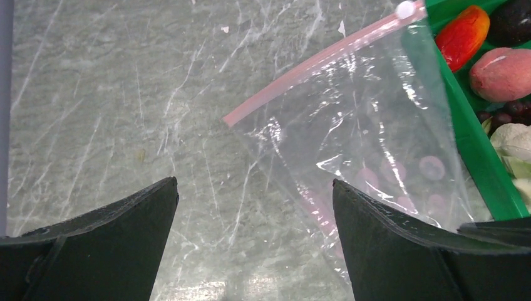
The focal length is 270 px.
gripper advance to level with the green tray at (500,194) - 0.092 m
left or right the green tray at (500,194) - Right
